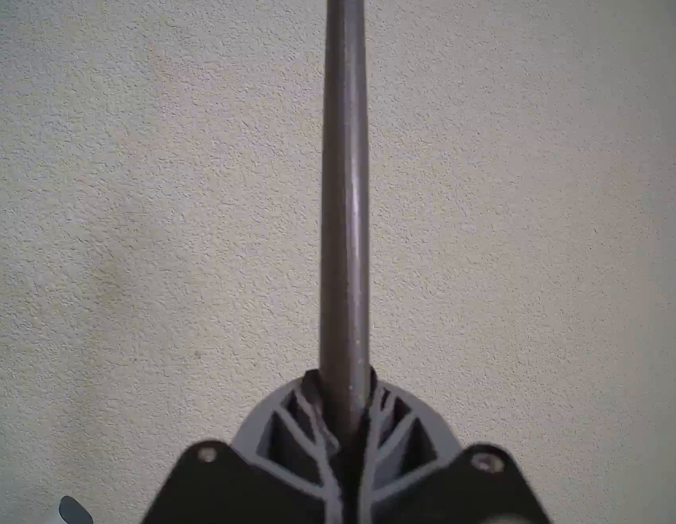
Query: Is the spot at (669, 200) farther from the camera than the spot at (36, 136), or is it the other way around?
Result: The spot at (669, 200).
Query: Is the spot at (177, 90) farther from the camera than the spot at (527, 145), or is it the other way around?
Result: The spot at (527, 145).
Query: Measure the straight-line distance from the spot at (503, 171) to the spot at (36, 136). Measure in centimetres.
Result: About 39.1cm.
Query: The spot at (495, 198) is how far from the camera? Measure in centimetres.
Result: About 36.3cm.
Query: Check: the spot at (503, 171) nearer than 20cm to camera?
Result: No.
